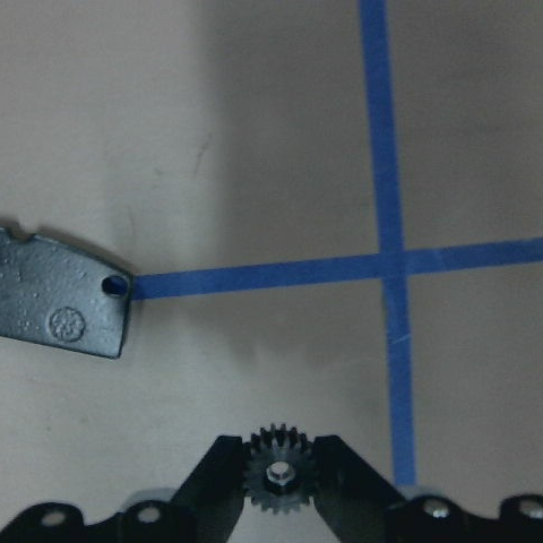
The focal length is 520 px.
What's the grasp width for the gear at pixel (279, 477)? Best guess: 1.8 cm.
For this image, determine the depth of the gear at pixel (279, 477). About 13.6 cm.
